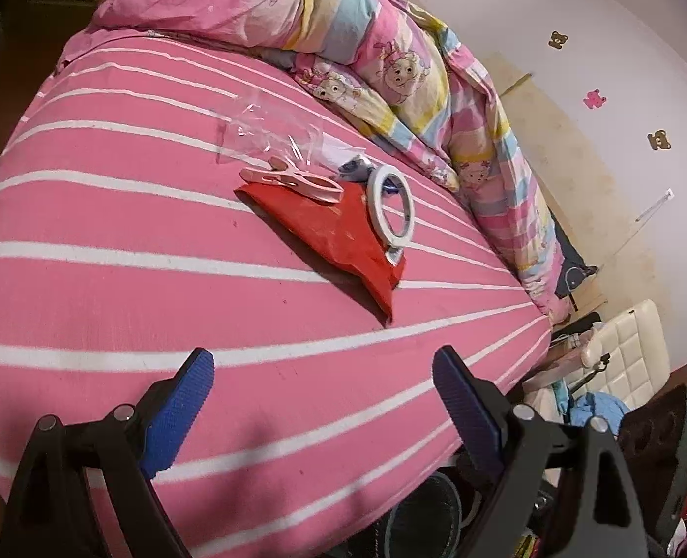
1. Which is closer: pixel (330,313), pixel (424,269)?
pixel (330,313)
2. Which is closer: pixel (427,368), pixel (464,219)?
pixel (427,368)
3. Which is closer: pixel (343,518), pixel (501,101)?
pixel (343,518)
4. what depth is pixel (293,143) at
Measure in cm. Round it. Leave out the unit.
37
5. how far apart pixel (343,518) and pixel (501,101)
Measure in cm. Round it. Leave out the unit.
239
